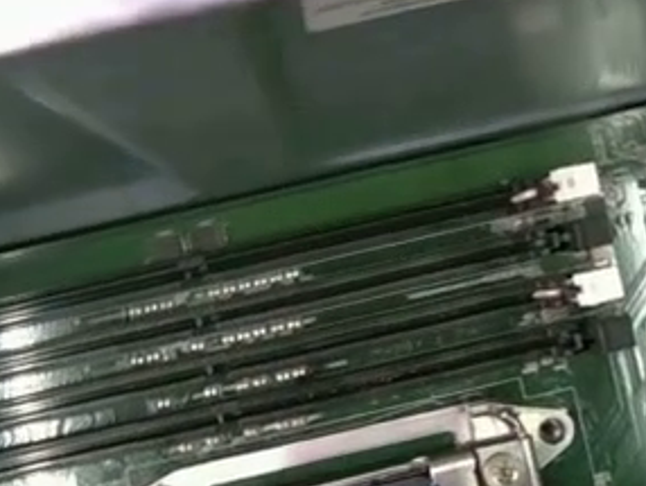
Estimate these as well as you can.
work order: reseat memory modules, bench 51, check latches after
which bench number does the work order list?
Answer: the work order lists bench 51.
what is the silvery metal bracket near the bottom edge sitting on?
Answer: the metal bracket is sitting on the green circuit board.
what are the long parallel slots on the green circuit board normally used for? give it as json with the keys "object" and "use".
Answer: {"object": "memory slots", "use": "holding ram modules and connecting them to the motherboard"}
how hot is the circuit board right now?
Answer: can't tell from the photo
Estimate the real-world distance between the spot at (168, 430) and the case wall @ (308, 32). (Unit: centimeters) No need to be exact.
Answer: 12 cm.
